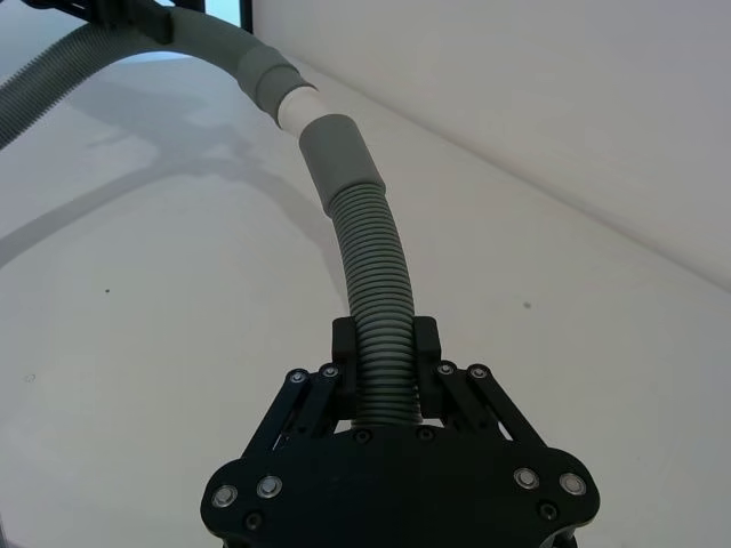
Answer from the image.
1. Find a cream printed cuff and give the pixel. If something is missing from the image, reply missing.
missing
